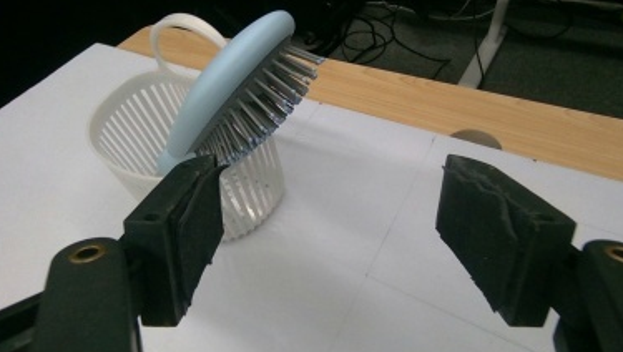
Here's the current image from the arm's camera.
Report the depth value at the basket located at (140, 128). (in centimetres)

29.7

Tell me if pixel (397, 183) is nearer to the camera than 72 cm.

Yes

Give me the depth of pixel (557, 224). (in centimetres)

6.8

